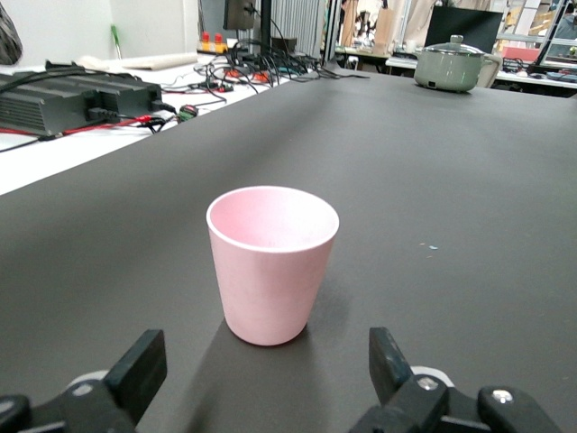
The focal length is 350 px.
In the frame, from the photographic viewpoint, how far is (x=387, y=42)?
2.883 m

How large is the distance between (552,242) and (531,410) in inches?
14.01

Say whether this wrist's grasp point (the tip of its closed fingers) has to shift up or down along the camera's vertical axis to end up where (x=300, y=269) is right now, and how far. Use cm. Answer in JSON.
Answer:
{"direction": "up", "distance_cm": 3.6}

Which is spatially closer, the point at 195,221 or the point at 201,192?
the point at 195,221

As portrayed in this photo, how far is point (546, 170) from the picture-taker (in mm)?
592

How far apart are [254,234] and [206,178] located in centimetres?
22.2

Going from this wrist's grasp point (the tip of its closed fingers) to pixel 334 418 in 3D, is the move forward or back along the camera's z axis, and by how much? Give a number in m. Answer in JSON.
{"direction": "forward", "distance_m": 0.019}

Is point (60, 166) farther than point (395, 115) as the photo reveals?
No

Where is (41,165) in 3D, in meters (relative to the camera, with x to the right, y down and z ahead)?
(-0.322, -0.071, 0.445)

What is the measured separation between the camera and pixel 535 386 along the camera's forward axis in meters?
0.210

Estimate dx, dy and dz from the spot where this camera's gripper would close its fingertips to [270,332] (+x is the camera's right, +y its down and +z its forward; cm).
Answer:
(-0.2, 0.6, 4.9)

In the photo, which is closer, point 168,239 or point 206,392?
point 206,392

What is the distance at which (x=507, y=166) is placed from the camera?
0.588 metres

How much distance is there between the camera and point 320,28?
1711mm

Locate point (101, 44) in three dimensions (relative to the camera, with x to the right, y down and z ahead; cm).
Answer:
(-135.3, -125.1, 246.5)

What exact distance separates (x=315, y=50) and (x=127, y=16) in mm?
1626

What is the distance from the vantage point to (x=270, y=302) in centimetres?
19.6

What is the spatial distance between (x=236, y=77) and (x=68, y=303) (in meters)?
1.099

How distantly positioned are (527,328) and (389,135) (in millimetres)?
504

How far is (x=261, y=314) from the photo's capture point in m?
0.203

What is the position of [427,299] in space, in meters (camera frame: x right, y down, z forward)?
(0.107, 0.062, 0.273)

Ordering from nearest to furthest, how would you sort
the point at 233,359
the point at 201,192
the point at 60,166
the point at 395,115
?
the point at 233,359 → the point at 201,192 → the point at 60,166 → the point at 395,115

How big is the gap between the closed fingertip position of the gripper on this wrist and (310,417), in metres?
0.049

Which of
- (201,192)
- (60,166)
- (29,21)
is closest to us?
(201,192)

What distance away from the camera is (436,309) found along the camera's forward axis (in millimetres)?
264

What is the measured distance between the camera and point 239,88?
1.030 m

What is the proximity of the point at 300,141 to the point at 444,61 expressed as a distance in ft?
3.319
